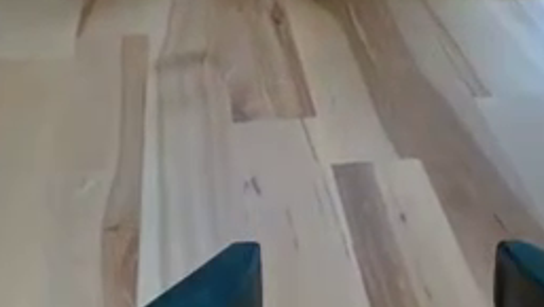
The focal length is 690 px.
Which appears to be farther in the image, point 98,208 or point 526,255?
point 98,208

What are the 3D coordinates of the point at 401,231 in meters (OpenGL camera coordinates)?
(0.055, -0.033, -0.290)

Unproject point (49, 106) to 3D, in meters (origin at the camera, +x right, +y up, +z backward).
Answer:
(-0.114, 0.024, -0.365)

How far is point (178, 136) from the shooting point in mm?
344

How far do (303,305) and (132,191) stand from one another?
100 mm

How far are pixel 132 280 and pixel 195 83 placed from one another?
0.143 metres

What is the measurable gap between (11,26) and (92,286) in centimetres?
22.8

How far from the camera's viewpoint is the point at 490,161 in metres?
0.327

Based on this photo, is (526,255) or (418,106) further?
(418,106)

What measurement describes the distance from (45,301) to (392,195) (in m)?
0.150

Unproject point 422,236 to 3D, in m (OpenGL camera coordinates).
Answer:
(0.064, -0.035, -0.289)

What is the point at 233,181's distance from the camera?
1.041 ft

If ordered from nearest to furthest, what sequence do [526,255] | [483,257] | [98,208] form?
[526,255], [483,257], [98,208]

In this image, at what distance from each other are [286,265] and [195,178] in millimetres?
68

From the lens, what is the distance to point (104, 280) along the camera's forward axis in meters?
0.271

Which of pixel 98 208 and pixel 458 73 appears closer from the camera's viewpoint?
pixel 98 208

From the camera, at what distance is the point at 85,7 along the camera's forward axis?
1.497 ft

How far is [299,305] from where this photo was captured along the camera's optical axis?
26.0 cm

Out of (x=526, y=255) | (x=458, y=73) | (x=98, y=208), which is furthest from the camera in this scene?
(x=458, y=73)

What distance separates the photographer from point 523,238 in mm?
286

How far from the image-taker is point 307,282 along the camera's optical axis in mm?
269

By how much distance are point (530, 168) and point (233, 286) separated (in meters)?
0.269

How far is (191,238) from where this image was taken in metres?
0.289
